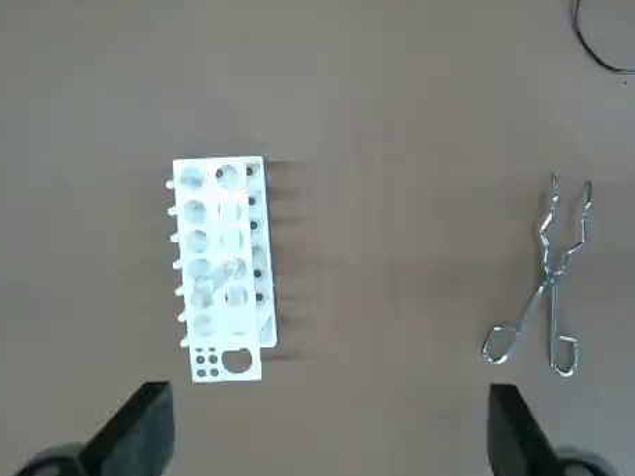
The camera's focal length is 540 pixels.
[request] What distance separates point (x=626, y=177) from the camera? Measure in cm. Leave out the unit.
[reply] 57.1
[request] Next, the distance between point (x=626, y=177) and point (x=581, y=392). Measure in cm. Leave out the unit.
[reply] 25.7
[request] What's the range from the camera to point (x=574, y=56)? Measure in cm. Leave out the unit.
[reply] 55.5
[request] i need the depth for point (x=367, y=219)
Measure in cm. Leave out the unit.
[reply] 60.6
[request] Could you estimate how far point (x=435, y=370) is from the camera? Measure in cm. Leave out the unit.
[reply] 62.8
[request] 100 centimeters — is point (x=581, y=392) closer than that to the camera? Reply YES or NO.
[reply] YES
